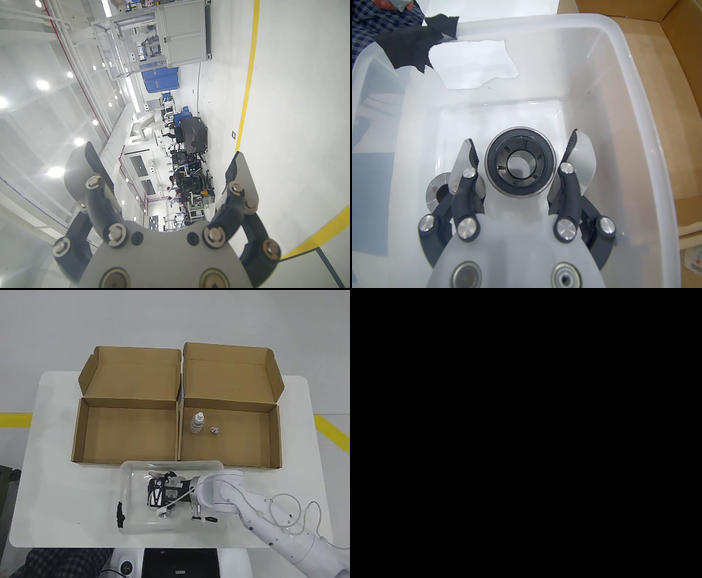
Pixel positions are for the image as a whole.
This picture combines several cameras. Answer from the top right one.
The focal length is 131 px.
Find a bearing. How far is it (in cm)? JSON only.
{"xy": [494, 165], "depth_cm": 9.3}
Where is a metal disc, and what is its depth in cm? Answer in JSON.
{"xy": [434, 191], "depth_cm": 10.7}
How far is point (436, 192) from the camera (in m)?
0.11
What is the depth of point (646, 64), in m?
0.19
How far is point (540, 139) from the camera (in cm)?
9.7
